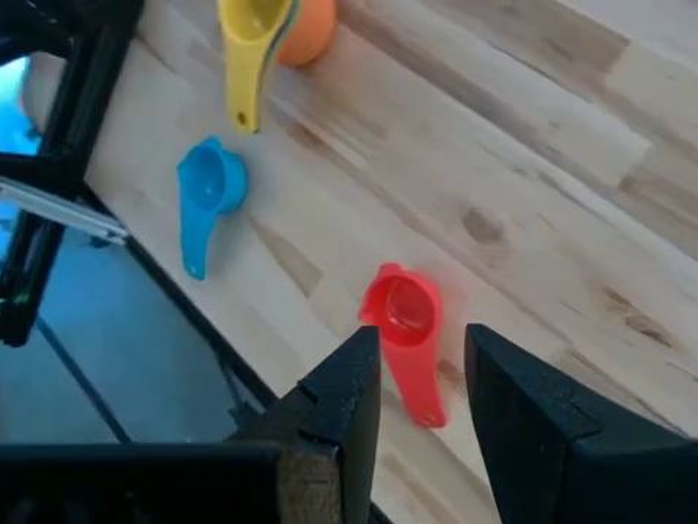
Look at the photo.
| the spot at pixel column 22, row 278 z-depth (m) | 0.674 |
| the red cup located at column 400, row 315 distance from lens (m) | 0.371 |
| the spot at pixel column 197, row 214 depth from viewpoint (m) | 0.455 |
